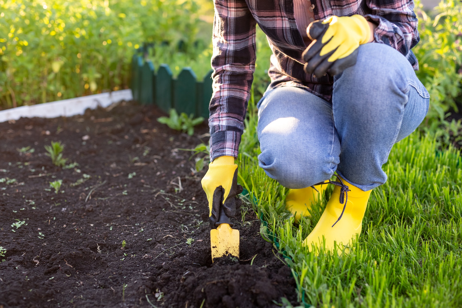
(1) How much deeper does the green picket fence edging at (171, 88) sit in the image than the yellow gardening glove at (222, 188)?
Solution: 1.19 m
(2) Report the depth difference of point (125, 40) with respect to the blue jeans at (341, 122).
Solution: 1.38 m
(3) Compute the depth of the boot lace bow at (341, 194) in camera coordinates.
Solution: 1.53 m
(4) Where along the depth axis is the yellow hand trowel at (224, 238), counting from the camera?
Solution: 1.46 m
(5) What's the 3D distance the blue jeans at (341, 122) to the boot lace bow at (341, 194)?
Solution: 0.21 m
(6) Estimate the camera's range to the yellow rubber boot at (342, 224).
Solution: 1.53 m
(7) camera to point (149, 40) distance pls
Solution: 3.56 m
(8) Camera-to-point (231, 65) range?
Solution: 1.59 m
